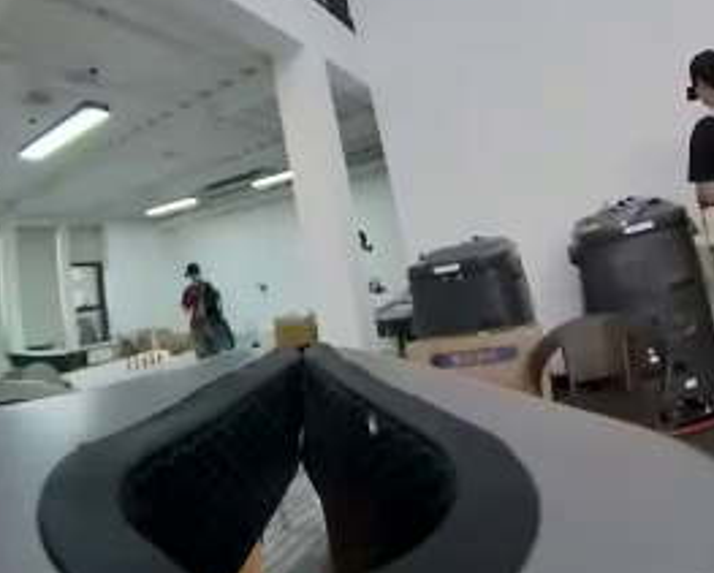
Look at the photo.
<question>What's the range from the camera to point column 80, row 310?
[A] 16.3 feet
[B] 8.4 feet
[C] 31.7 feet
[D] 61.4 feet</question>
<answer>A</answer>
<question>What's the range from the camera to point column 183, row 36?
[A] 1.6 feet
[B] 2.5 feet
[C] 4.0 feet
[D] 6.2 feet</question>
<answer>D</answer>
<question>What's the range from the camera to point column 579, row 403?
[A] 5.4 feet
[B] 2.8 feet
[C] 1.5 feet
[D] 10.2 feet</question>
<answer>A</answer>
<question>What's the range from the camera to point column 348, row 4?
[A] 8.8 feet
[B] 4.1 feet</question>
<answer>A</answer>
